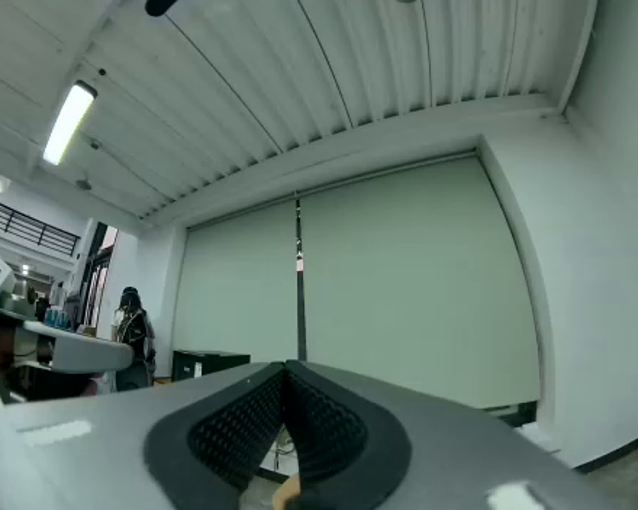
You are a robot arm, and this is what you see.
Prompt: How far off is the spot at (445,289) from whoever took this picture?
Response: Roughly 4.6 feet.

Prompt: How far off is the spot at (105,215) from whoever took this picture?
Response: Roughly 7.5 feet.

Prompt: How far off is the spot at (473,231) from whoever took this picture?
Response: Roughly 4.7 feet.

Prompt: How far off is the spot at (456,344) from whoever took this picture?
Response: Roughly 4.2 feet.

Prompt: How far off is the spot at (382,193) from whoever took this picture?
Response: Roughly 5.9 feet.

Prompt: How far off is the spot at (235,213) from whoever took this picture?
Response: Roughly 7.8 feet.

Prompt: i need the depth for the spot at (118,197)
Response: Roughly 7.4 feet.

